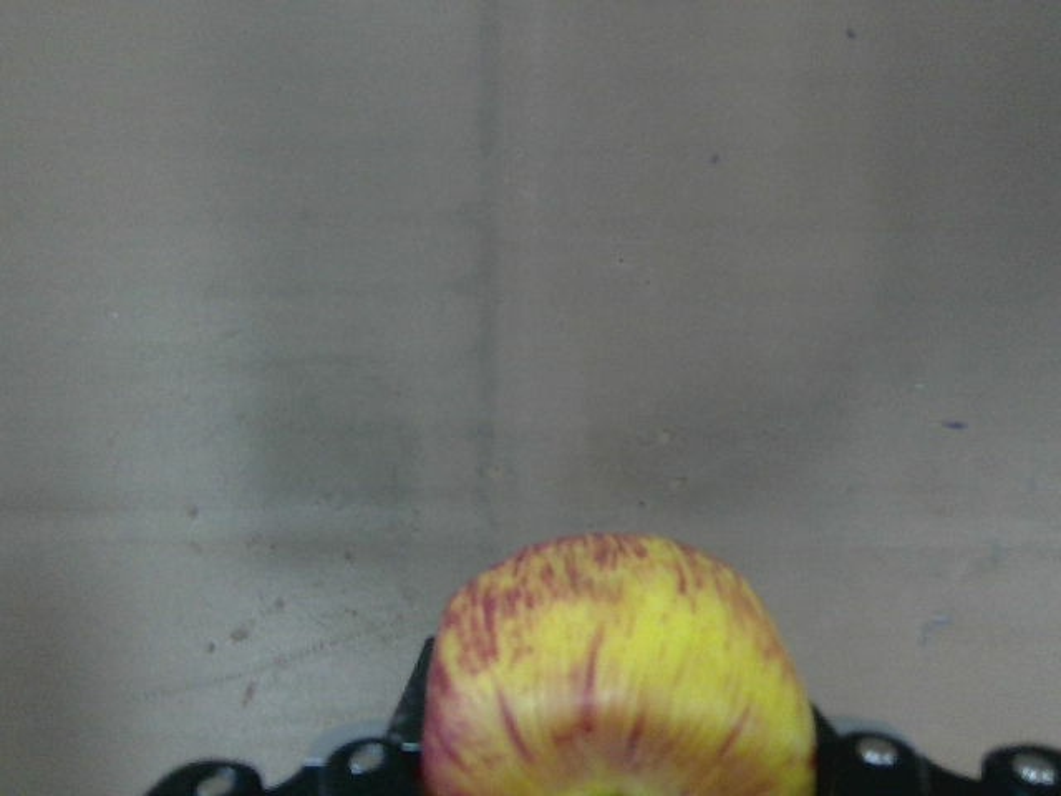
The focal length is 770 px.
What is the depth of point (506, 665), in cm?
11.3
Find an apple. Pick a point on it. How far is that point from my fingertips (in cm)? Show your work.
Where the fingertips would meet: pixel (592, 681), depth ~ 16.0 cm
Apple: pixel (609, 664), depth ~ 10.9 cm
Ahead = object depth - fingertip depth = 10.9 - 16.0 = -5.1 cm
Right of the fingertips ~ -0.1 cm
Down from the fingertips ~ -2.1 cm
Distance = sqrt(ahead**2 + right**2 + down**2) = sqrt((-5.1)**2 + (-0.1)**2 + (-2.1)**2) = 5.5 cm
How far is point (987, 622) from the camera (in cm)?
22.5
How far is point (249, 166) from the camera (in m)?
0.213
